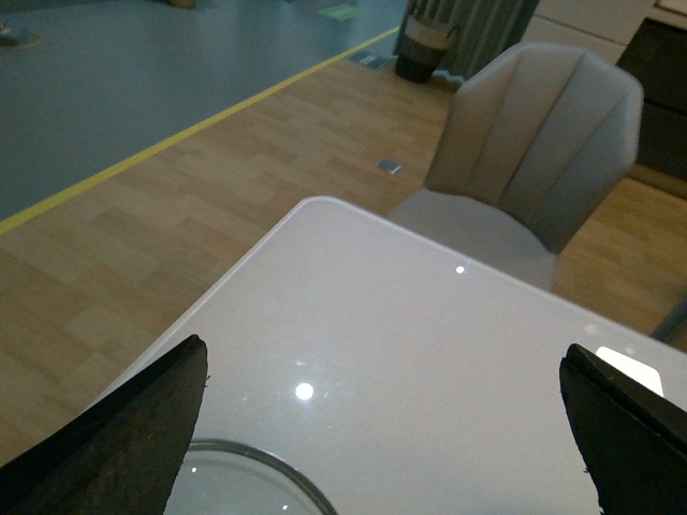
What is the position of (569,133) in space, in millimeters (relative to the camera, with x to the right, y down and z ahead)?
(620, -355, 1161)

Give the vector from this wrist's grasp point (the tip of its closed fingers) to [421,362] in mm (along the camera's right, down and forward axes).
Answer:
(76, 84, 357)

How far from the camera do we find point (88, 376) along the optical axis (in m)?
1.115

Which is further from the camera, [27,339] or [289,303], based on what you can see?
[27,339]

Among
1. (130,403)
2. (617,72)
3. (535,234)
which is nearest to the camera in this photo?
(130,403)

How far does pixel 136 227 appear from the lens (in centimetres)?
157.4

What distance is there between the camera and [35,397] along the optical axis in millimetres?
1043

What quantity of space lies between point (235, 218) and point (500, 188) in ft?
3.345

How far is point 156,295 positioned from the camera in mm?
1363

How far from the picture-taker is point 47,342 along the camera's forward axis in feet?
3.798

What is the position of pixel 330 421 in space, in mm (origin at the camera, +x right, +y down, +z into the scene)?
(-11, 142, 385)

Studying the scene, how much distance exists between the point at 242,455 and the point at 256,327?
136 millimetres

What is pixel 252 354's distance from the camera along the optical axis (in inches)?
16.45

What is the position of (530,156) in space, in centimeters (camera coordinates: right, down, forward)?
(54.9, -31.3, 124.3)

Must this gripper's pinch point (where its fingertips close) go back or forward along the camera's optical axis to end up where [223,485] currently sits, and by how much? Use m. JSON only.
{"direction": "forward", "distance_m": 0.217}

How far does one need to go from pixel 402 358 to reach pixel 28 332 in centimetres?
117.2

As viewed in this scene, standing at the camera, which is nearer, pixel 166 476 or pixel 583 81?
pixel 166 476

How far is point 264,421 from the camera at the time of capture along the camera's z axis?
1.211ft

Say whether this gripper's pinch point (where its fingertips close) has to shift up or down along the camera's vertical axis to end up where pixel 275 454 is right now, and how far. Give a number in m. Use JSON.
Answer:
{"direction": "down", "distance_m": 0.135}

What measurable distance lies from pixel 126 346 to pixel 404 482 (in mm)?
1076

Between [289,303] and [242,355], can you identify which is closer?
[242,355]

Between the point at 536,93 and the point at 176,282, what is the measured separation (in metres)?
1.237

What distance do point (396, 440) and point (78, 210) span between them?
5.272ft

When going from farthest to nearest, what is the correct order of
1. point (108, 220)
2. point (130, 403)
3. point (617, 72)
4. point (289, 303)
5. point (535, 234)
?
point (108, 220) → point (535, 234) → point (617, 72) → point (289, 303) → point (130, 403)

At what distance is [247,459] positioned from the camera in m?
0.336

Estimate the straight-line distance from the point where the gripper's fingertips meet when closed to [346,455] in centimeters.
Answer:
29.8

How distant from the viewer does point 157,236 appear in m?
1.564
